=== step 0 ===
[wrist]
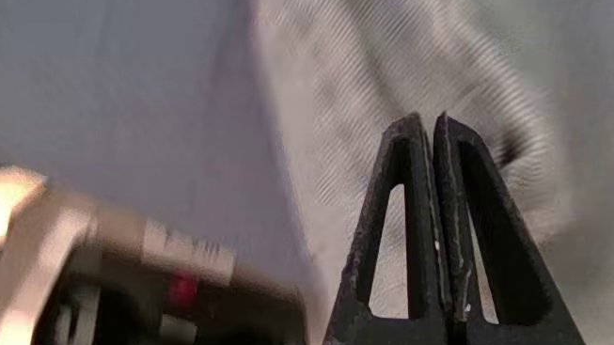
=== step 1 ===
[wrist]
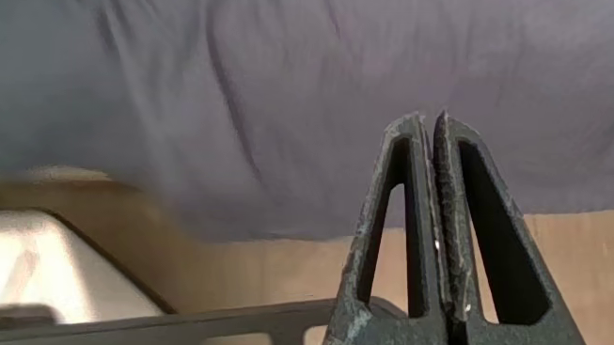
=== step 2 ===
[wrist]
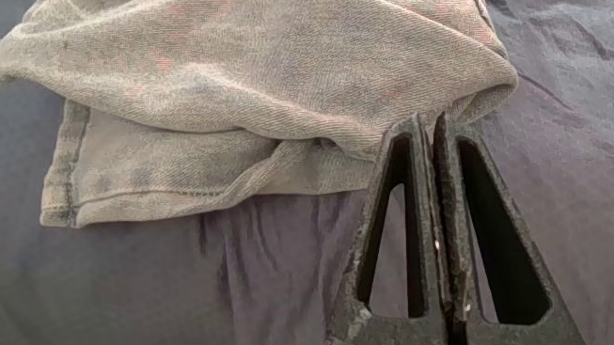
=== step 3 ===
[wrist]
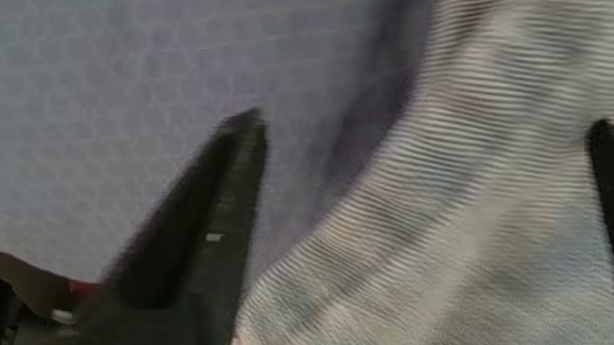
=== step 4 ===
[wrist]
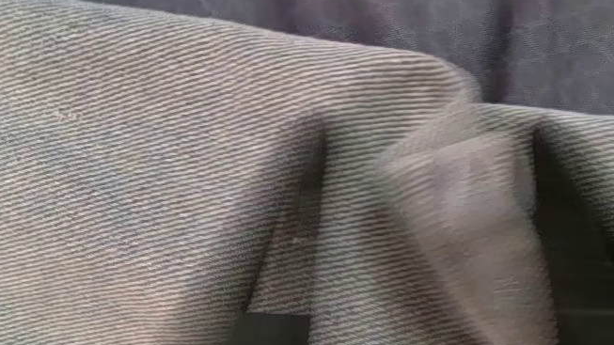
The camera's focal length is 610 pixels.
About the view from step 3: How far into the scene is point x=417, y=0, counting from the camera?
16.6 cm
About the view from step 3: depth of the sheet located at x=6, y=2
17.1 cm
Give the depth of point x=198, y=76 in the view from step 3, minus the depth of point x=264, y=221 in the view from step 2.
-13.8 cm
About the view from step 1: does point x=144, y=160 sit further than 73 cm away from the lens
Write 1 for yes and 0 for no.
0
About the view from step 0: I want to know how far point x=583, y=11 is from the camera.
17.9 cm
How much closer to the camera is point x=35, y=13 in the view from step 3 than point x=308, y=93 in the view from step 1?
24.6 cm
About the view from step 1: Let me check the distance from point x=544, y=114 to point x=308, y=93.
17.3 cm
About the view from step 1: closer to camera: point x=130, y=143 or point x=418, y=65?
point x=418, y=65
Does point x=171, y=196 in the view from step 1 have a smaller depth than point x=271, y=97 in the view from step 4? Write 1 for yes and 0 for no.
0
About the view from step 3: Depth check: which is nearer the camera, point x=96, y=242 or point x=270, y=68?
point x=270, y=68
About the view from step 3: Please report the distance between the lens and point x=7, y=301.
63.4 cm
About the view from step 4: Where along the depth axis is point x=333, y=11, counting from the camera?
15.6 cm
